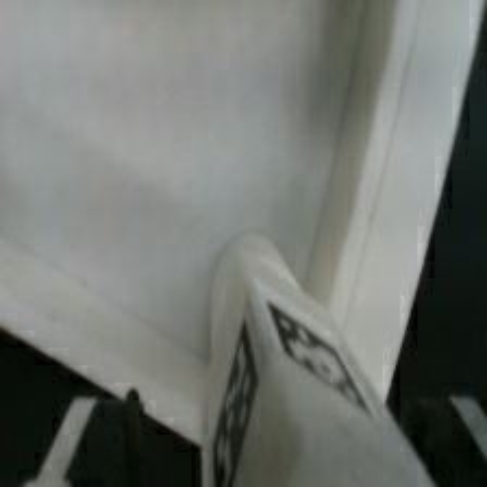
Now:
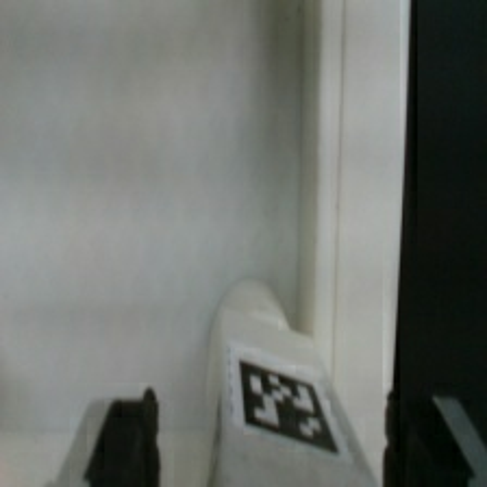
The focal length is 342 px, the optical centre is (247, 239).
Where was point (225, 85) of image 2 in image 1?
[281, 38]
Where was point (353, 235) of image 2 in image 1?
[379, 249]
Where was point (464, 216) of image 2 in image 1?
[460, 304]
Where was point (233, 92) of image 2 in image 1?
[288, 50]
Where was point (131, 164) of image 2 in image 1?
[176, 49]
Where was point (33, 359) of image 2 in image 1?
[32, 177]
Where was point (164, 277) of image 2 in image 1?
[183, 181]
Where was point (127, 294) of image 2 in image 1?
[143, 174]
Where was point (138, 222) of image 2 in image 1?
[170, 111]
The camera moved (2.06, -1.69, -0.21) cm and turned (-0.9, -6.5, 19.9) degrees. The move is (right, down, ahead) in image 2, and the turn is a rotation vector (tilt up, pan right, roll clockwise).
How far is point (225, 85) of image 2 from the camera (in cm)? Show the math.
In image 1: (281, 38)
Lens distortion: small, but non-square pixels can throw off triangulation
Estimated depth ~ 13.3 cm
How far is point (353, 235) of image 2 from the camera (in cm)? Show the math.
In image 1: (379, 249)
Lens distortion: small
With the camera's turn undone = (379, 249) rotated by (0.9, 6.5, -19.9) degrees = (419, 189)
Parallax in x = 419 - 353 = 66 px
Pixels from centre = 419 - 247 = 172 px
Depth = (focal length * move right - pixels from centre * move ahead) / parallax = (342 * 2.06 - 172 * (-0.21)) / 66 = (704.52 - (-36.12)) / 66 = 740.64 / 66 = 11.2 cm
